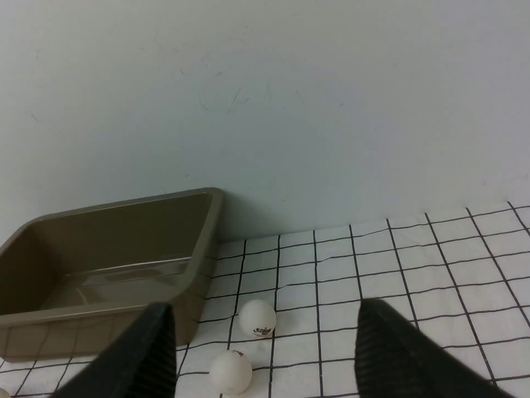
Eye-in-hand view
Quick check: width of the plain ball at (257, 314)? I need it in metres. 0.040 m.
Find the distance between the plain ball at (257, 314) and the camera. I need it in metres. 0.523 m.
